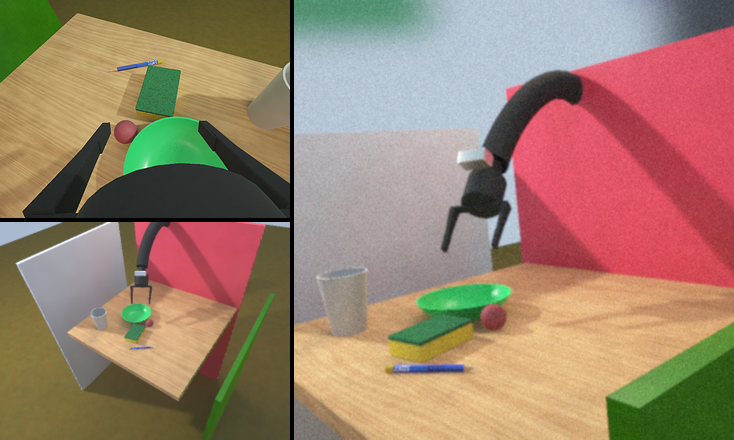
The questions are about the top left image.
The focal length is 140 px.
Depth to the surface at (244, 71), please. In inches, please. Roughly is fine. 13 in
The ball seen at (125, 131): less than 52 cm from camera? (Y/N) Y
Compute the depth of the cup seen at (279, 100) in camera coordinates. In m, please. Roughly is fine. 0.20 m
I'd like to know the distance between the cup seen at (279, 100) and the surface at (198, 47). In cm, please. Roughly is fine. 23 cm
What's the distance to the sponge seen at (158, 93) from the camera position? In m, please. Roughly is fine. 0.28 m
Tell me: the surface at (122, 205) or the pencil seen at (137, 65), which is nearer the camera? The surface at (122, 205)
